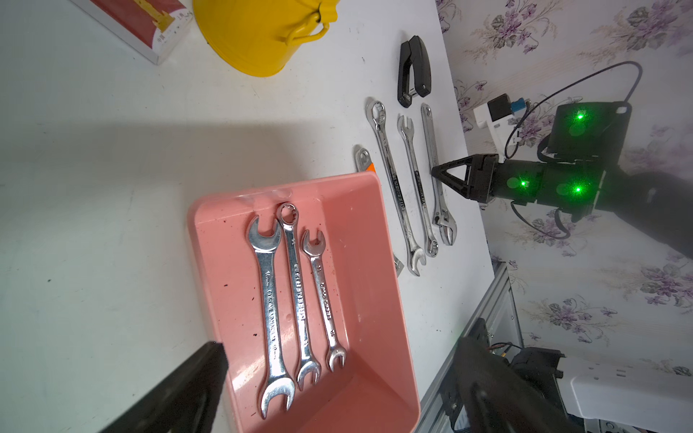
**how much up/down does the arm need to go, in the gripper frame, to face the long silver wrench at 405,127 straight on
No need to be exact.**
Moving 2 cm up aligns it.

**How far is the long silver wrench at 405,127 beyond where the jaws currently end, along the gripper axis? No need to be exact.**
37 cm forward.

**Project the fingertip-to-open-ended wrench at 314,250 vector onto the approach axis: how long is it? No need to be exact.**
It's 16 cm.

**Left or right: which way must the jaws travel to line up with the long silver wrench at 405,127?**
Going by the photo, right.

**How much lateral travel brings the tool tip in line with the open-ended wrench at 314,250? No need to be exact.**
Approximately 3 cm to the left.

